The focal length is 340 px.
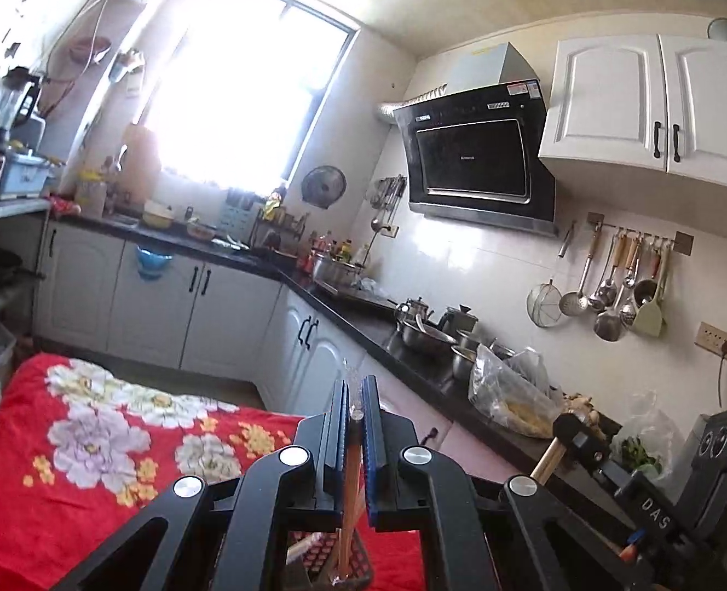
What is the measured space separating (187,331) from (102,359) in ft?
1.610

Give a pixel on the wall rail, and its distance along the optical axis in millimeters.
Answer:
(633, 232), 867 millimeters

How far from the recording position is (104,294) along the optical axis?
1227 millimetres

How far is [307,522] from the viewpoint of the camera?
0.062 meters

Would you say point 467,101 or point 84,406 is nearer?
point 84,406

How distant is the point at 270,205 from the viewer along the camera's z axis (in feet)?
6.649

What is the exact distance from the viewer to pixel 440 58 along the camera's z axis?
202.9 centimetres

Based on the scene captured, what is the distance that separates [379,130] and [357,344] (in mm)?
1855

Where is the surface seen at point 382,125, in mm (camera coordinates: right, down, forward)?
(154, -1272, 2296)

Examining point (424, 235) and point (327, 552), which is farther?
point (424, 235)

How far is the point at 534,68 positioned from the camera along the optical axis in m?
1.263

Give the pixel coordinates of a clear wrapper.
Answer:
(350, 489)

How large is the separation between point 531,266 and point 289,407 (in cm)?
114.5

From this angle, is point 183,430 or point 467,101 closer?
point 183,430

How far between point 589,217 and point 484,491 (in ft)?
4.252

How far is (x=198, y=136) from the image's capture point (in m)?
1.779

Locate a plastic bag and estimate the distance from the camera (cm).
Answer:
(508,395), 64.2 cm

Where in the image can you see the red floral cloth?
[75,482]

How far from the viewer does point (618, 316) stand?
0.866 m

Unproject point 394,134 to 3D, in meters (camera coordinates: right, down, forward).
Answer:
(0.237, -1.175, 2.264)

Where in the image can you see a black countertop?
(404, 357)

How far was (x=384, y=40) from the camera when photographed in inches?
83.69
